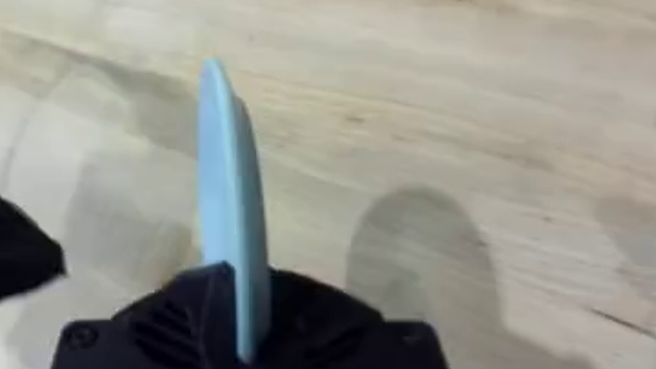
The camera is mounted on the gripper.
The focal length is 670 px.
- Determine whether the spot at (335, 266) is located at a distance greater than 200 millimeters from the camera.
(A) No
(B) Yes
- B
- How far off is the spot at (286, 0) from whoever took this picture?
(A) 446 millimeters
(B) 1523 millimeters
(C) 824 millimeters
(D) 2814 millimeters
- A
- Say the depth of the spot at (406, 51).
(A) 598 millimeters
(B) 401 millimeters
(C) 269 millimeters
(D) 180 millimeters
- B
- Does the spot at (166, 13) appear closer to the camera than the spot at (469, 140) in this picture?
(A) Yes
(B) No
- B
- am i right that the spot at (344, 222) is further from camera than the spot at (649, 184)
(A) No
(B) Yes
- B
